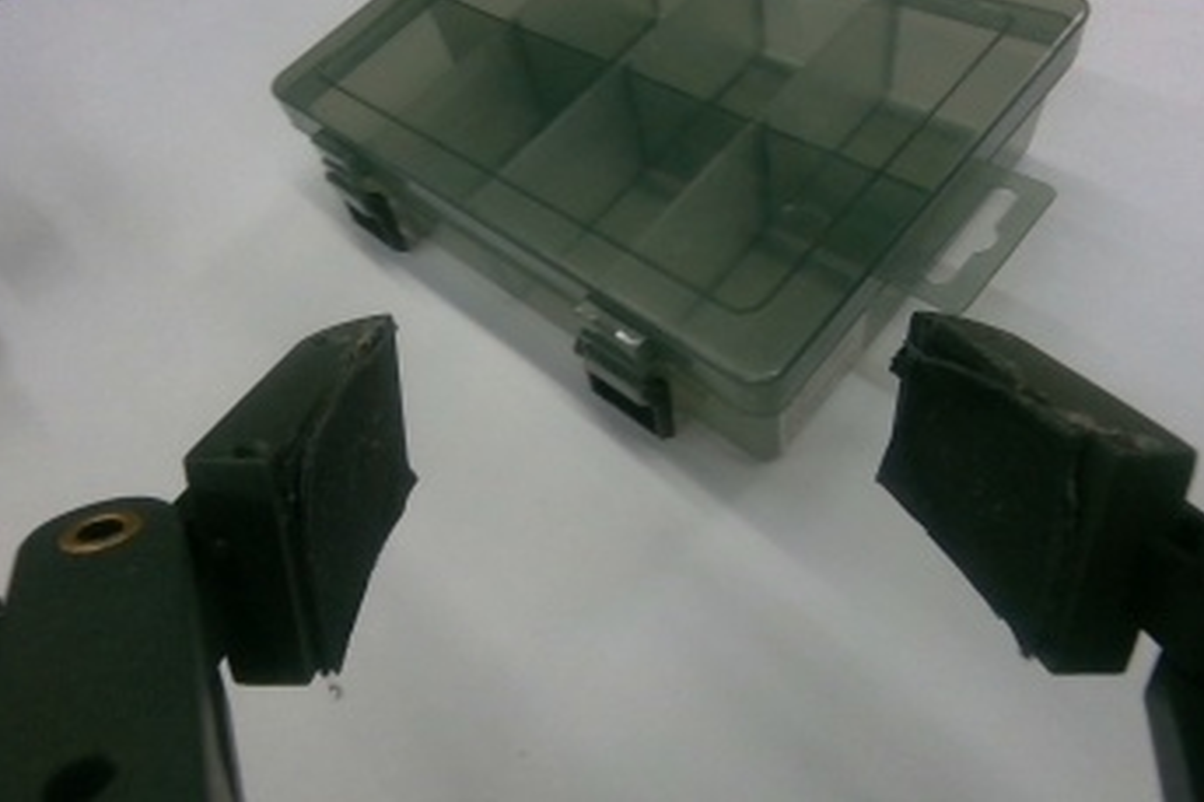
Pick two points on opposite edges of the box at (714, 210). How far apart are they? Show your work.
Physical size ≈ 19.5 cm
Endpoints: (351, 210), (1041, 210)
Apparent size = 1041 − 351 = 690 px
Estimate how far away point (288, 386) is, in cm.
8.3
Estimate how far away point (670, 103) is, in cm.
21.7
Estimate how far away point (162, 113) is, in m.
0.344
